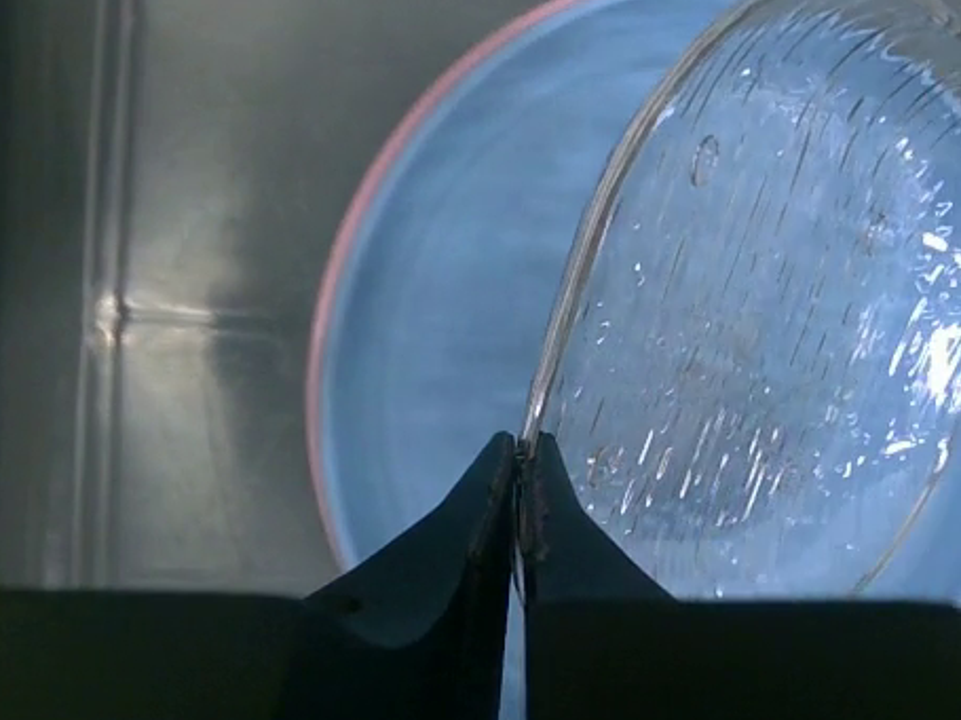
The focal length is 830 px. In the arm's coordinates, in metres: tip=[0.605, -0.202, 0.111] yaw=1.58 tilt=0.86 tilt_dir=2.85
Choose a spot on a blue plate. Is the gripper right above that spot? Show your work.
Blue plate: at (459, 229)
Going straight down, the gripper lands at: (451, 404)
Error right in the image ≈ 0.001 m
Error up in the image ≈ 0.043 m
Image right, in the arm's axes = (cos(yaw), sin(yaw)) = (cos(1.58), sin(1.58)) = (-0.009, 1.000)
Image up, in the arm's axes = (-sin(yaw), cos(yaw)) = (-1.000, -0.009)
Move = error right * image right + error up * image up = 0.001 * (-0.009, 1.000) + 0.043 * (-1.000, -0.009) = (-0.043, 0.001) m
Target = tip + move = (0.605, -0.202) + (-0.043, 0.001) = (0.562, -0.201) m
Distance to move = sqrt((-0.043)^2 + 0.001^2) = 0.043 m
Lined up (within 0.02 m)? 0.043 >= 0.02, so no
